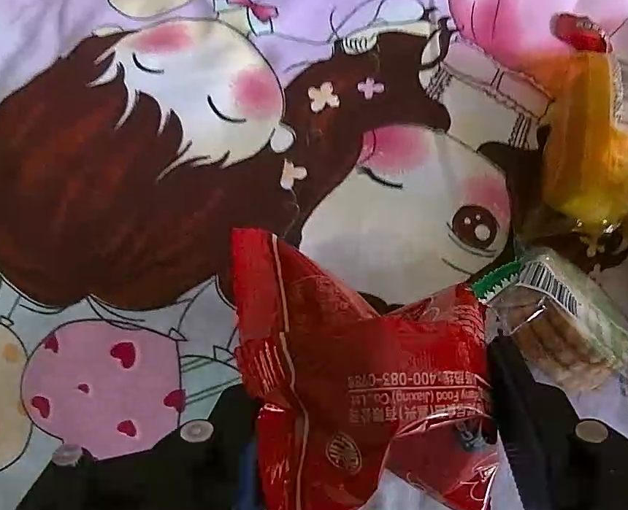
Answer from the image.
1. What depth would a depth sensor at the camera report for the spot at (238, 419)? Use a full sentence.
The spot at (238, 419) sits 3.4 inches from the camera.
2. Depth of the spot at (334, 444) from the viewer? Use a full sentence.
The distance between the lens and the spot at (334, 444) is 3.3 inches.
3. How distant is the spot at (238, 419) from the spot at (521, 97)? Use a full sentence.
In the real scene, the spot at (521, 97) and the spot at (238, 419) are separated by 7.6 inches, point to point.
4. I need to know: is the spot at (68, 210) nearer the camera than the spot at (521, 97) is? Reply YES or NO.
YES
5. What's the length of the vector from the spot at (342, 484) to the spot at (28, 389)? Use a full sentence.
The 3D distance between the spot at (342, 484) and the spot at (28, 389) comes to 4.9 inches.
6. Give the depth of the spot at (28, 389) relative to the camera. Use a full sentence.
In this image, the depth of the spot at (28, 389) is roughly 5.4 inches.
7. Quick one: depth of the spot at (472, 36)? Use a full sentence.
The range from the camera to the spot at (472, 36) is 7.9 inches.
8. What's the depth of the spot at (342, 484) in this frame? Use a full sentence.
The z-distance from the camera to the spot at (342, 484) is 3.2 inches.
